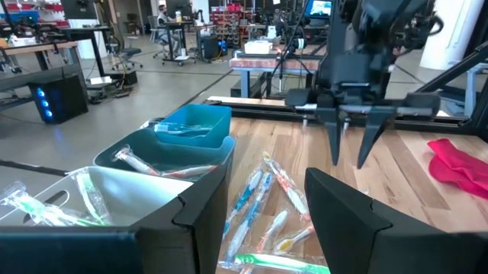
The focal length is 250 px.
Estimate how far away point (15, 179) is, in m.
1.903
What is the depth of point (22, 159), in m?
2.160
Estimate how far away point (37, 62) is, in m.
3.520
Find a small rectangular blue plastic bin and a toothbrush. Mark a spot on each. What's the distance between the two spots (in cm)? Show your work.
Small rectangular blue plastic bin: pixel (168, 156), depth ≈ 48.6 cm
Toothbrush: pixel (255, 178), depth ≈ 45.2 cm
Gap across the image ≈ 17.2 cm
Depth gap = 48.6 - 45.2 = 3.4 cm
Distance = √(gap across the image² + depth gap²) = √(17.2² + 3.4²) = 17.5 cm
